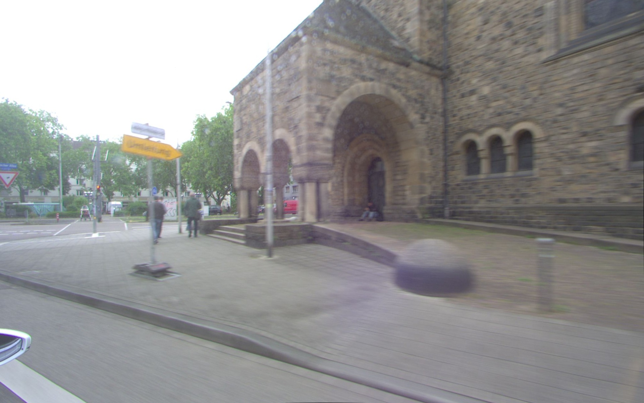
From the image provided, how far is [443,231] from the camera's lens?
11095 mm

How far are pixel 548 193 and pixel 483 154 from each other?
9.31 ft

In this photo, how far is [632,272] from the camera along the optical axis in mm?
5868

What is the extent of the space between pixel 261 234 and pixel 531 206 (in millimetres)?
9363

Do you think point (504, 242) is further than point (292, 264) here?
Yes

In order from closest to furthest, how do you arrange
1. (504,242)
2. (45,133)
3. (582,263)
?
(582,263)
(504,242)
(45,133)

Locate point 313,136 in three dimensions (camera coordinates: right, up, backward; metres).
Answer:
(-0.28, 2.21, -10.67)

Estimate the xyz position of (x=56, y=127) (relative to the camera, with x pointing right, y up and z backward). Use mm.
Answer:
(-62501, 18149, -77371)

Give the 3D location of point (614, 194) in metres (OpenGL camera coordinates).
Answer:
(8.65, 0.36, -9.74)

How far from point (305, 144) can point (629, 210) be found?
963 centimetres

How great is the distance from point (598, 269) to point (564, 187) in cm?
576

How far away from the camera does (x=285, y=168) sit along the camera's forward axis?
45.0 feet

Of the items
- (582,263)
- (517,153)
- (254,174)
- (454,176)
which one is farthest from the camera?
(254,174)

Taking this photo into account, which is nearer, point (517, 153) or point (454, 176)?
point (517, 153)

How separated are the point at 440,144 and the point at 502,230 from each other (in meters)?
5.08

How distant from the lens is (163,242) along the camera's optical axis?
12285mm

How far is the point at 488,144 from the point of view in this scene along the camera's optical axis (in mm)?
13123

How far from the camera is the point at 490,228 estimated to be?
10.9m

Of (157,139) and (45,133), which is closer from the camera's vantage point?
(157,139)

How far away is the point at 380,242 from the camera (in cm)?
763

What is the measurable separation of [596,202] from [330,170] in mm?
8266

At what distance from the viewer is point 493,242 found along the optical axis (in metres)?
9.16

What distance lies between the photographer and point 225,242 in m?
11.6
